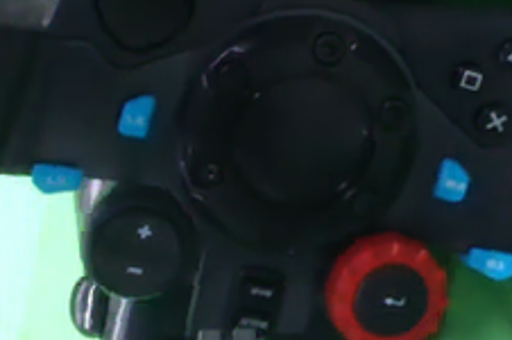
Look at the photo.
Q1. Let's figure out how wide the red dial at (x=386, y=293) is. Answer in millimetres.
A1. 34 mm

